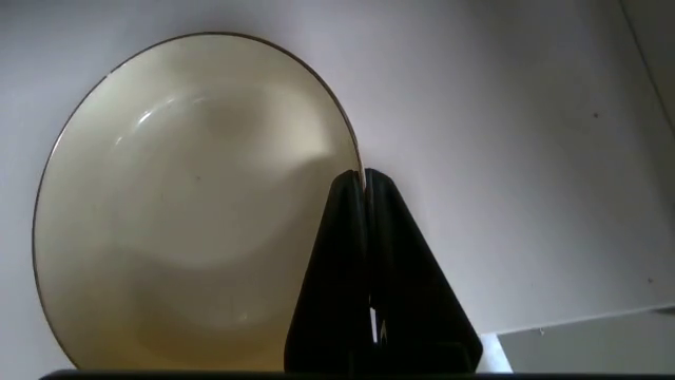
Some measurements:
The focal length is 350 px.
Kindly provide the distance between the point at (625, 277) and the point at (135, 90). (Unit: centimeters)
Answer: 24.1 cm
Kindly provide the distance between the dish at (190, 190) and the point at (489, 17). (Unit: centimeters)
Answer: 16.9 cm
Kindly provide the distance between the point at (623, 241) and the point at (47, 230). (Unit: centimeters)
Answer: 25.6 cm
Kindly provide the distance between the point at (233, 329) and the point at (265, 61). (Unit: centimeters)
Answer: 11.9 cm
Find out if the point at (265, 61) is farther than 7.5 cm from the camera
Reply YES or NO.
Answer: YES
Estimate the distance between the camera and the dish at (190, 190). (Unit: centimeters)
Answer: 16.5 cm
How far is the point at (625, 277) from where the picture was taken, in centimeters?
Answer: 15.6 cm
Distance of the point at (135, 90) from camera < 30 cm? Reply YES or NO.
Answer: YES
